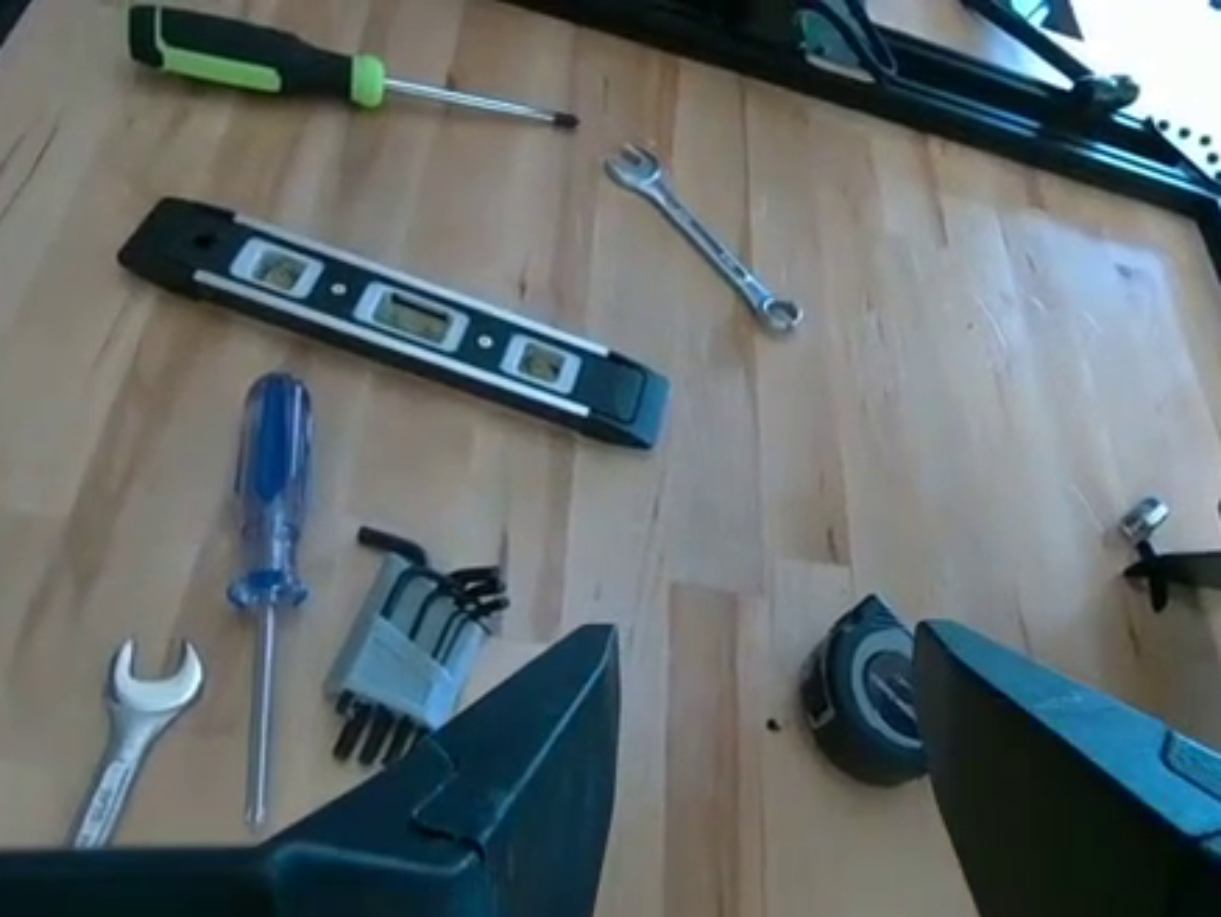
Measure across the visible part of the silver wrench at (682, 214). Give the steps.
Physical size ≈ 13.8 cm
Edges: (619, 153), (798, 325)
Apparent size = sqrt((798 - 619)^2 + (325 - 153)^2) = 248 px
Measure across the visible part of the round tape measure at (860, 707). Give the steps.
Physical size ≈ 6.8 cm
Edges: (851, 607), (868, 782)
Apparent size = sqrt((868 - 851)^2 + (782 - 607)^2) = 176 px
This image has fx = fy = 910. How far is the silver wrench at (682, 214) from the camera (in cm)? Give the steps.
Depth = focal length * physical size / apparent size = 910 * 13.8 / 248 = 50.6 cm
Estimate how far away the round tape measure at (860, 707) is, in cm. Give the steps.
Depth = focal length * physical size / apparent size = 910 * 6.8 / 176 = 35.2 cm
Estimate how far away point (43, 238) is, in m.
0.36
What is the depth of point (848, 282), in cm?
50.5
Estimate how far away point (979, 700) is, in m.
0.09
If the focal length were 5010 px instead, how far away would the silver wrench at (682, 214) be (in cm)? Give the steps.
Depth = focal length * physical size / apparent size = 5010 * 13.8 / 248 = 278.8 cm
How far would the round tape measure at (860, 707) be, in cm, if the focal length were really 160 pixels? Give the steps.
Depth = focal length * physical size / apparent size = 160 * 6.8 / 176 = 6.2 cm
